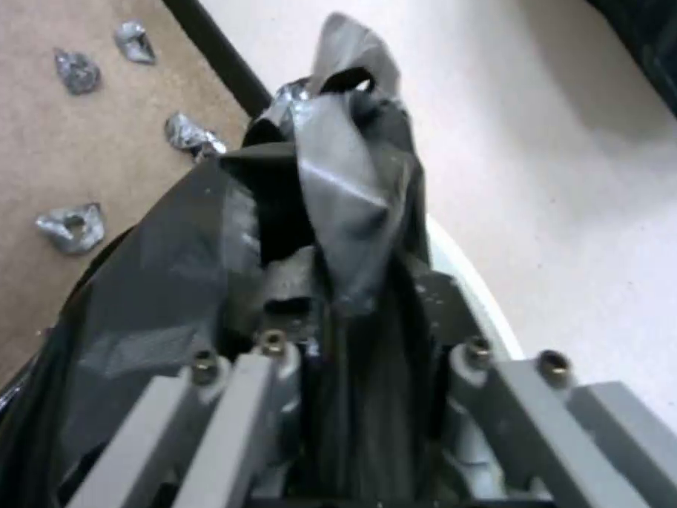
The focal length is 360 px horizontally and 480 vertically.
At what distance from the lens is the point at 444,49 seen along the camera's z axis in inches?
17.04

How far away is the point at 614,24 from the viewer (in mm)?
304

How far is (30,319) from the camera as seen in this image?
0.356 meters

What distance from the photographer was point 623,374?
1.505 feet

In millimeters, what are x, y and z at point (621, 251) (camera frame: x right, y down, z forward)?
(322, -2, 411)

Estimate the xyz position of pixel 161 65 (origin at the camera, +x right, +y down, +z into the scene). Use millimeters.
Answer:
(-285, -226, 570)

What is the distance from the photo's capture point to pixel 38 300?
0.365m

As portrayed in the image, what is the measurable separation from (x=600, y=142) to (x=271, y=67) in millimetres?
454

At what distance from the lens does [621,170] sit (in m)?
0.384

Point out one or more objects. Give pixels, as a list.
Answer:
- bag [334,199]

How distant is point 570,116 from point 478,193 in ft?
0.398

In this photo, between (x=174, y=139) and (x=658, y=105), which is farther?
(x=174, y=139)

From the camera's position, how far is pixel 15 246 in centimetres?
37.4

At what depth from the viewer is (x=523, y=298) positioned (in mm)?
494

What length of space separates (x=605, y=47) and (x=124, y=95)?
59.5cm

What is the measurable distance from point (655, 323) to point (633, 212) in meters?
0.110

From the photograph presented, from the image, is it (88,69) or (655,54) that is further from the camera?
(88,69)
